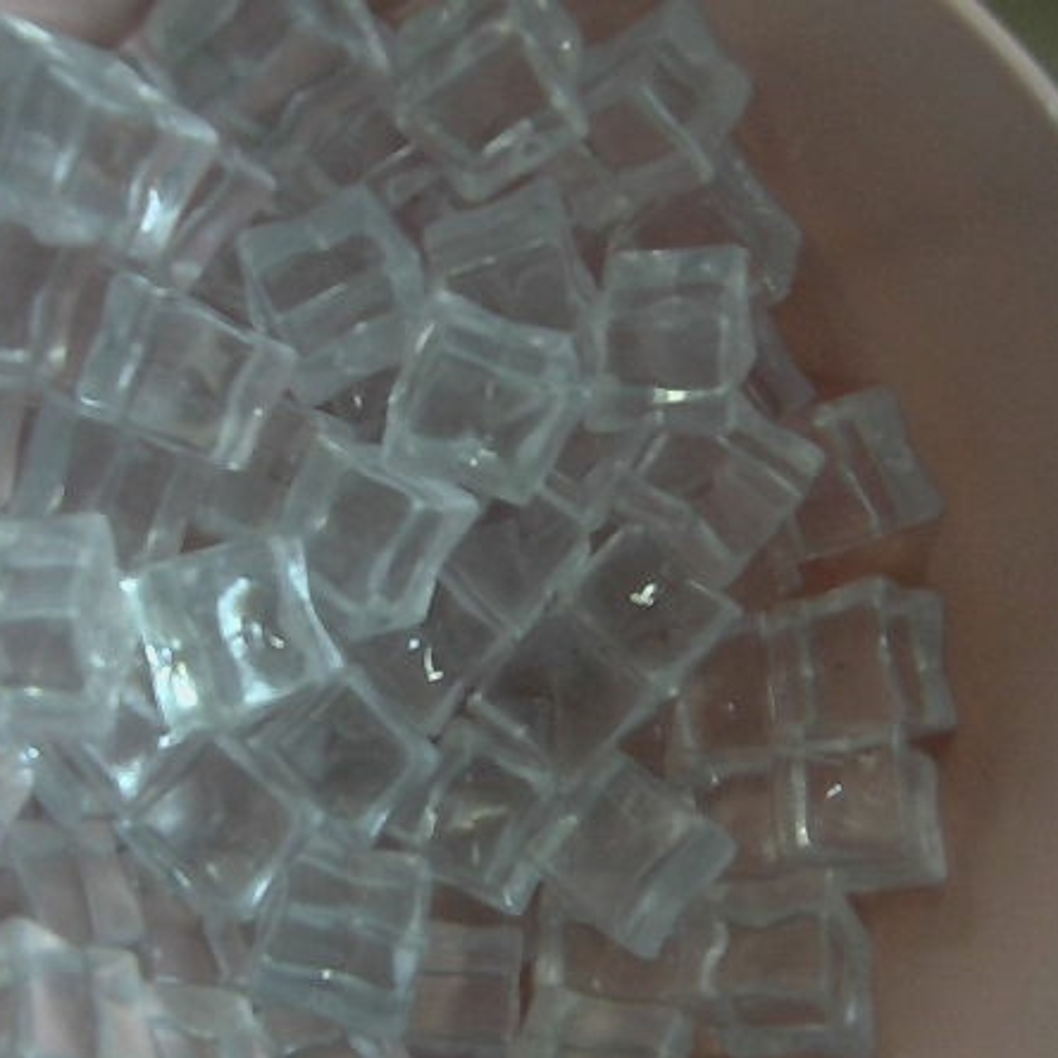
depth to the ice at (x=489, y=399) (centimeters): 17.0
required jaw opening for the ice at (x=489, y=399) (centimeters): 2.8
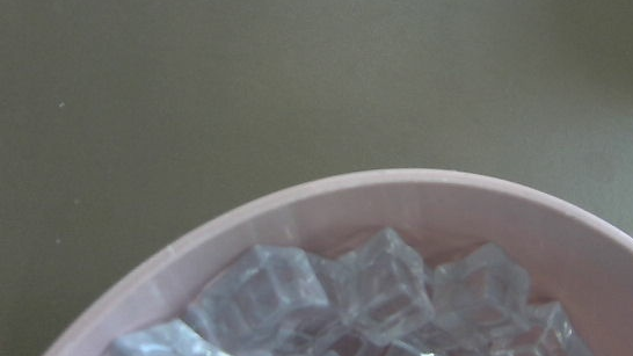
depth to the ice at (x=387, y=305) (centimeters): 15.1
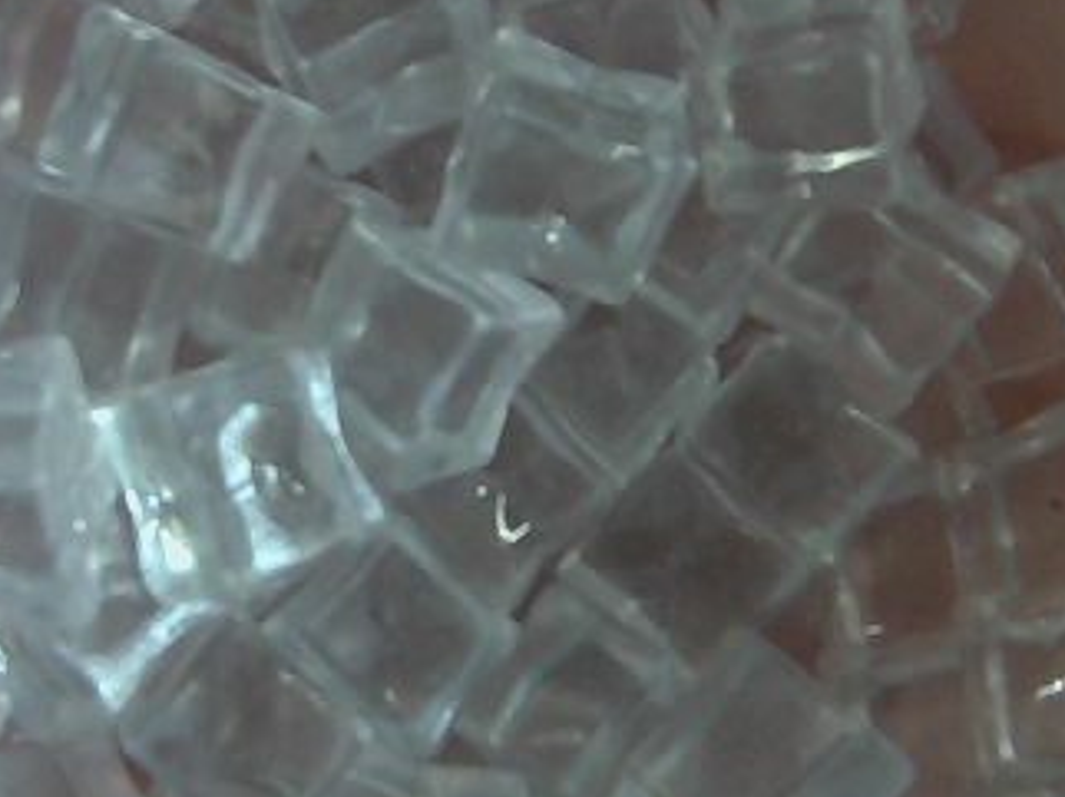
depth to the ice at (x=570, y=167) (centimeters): 18.0
